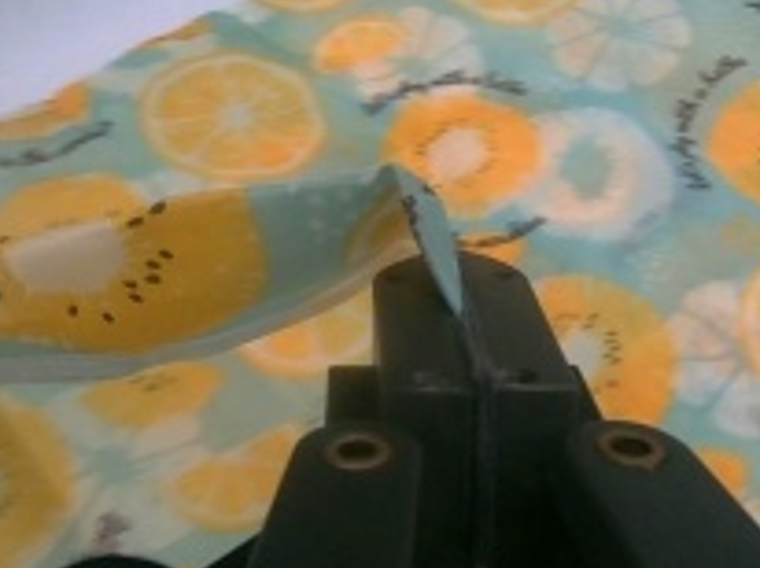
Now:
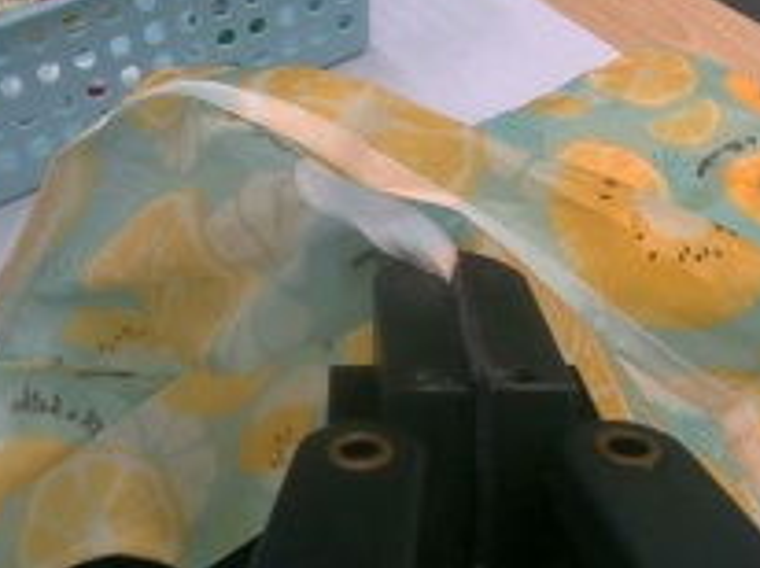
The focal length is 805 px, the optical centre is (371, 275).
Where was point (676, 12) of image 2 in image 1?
out of view
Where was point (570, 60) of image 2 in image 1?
out of view
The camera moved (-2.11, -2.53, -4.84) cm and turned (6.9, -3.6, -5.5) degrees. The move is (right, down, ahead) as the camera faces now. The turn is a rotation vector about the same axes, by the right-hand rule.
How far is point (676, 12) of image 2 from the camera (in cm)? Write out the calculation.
In image 1: out of view, so can't triangulate
Depth by eye ≈ 43.5 cm
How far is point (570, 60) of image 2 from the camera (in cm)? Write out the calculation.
In image 1: out of view, so can't triangulate
Depth by eye ≈ 38.5 cm
